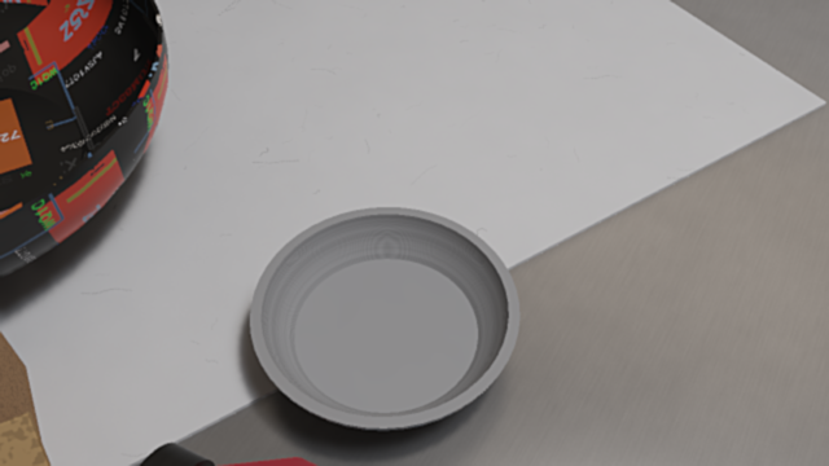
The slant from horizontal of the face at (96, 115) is 25 degrees.
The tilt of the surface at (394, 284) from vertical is 90 degrees.
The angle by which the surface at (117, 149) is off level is 87 degrees.
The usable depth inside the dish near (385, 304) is 1.7 cm.
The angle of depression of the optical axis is 49 degrees.
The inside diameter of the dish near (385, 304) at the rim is 9.1 cm.
